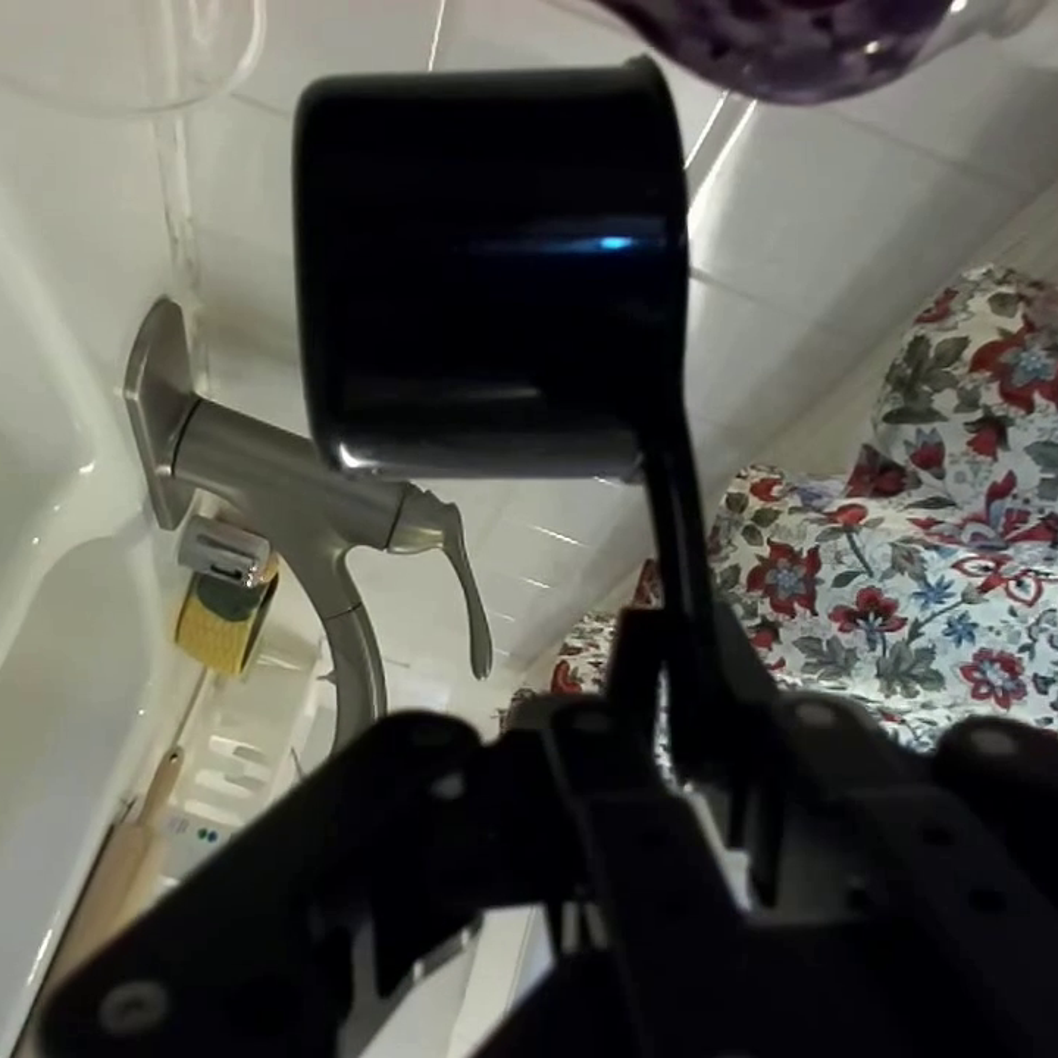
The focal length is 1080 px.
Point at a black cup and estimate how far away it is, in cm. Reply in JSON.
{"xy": [488, 181], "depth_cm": 15.0}
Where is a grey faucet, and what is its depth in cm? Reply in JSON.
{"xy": [213, 450], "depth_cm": 66.7}
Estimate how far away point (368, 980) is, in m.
0.112
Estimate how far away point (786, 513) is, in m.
0.564
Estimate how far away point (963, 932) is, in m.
0.085
